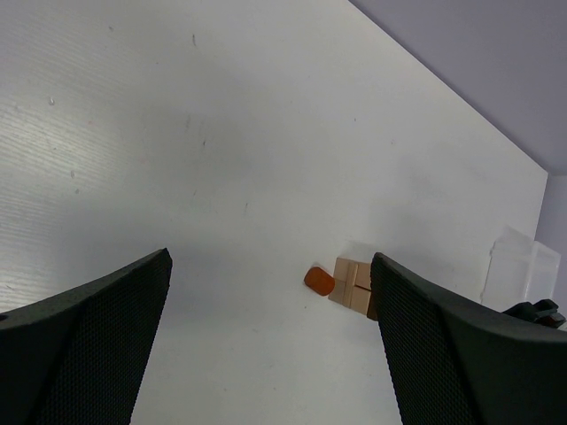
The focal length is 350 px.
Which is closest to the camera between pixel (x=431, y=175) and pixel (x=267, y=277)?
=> pixel (x=267, y=277)
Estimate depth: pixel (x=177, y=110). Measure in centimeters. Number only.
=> 36.5
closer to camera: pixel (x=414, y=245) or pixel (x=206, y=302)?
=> pixel (x=206, y=302)
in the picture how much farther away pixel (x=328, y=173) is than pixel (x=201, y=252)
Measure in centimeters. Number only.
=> 8.4
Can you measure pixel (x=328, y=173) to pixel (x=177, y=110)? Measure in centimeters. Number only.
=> 21.2
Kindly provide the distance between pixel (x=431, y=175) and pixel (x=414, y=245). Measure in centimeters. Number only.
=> 12.4
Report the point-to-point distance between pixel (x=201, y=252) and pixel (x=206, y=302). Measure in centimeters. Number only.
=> 5.8
